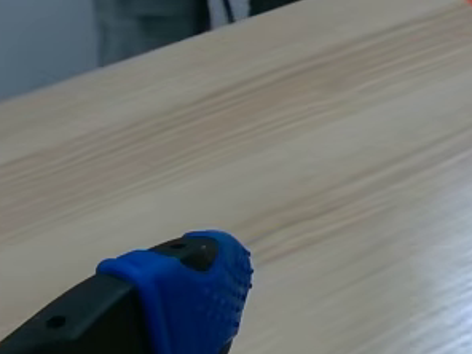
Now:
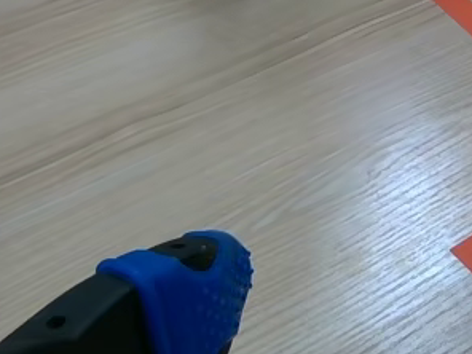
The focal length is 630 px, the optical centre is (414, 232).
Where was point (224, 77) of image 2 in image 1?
[370, 181]
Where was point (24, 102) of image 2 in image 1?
[174, 202]
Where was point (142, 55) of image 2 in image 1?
[288, 155]
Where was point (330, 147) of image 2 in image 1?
out of view
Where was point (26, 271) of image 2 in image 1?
out of view
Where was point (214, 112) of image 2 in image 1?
[362, 219]
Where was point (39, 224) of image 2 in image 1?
hidden
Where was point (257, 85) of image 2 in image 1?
[405, 191]
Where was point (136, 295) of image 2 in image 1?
on the gripper
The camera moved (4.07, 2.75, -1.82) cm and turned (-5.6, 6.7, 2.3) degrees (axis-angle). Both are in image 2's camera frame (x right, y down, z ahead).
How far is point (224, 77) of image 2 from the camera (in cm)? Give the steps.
In image 1: (370, 181)
Lens distortion: small
With the camera's turn undone = (370, 181) rotated by (5.6, -6.7, -2.3) degrees = (291, 120)
Parallax in x = 291 - 224 = 67 px
Pixels from centre = 291 - 414 = -123 px
Depth = (focal length * move right - pixels from centre * move ahead) / parallax = (630 * 4.07 - (-123) * (-1.82)) / 67 = (2564.1 - 223.86) / 67 = 2340.24 / 67 = 34.9 cm
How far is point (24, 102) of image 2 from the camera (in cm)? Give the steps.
In image 1: (174, 202)
Lens distortion: too large to triangulate
Depth by eye: about 33.4 cm
